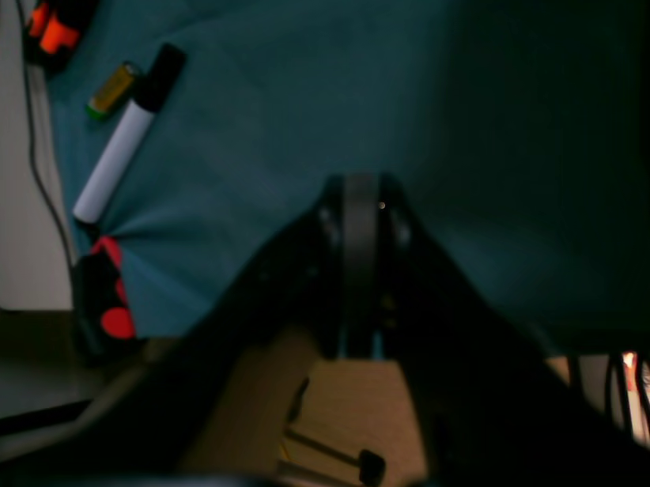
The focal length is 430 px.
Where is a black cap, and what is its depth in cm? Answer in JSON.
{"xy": [153, 88], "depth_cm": 25.9}
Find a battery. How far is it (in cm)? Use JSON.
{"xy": [111, 93], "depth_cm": 27.7}
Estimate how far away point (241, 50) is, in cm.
23.6
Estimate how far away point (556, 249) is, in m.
0.17
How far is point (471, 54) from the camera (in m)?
0.18
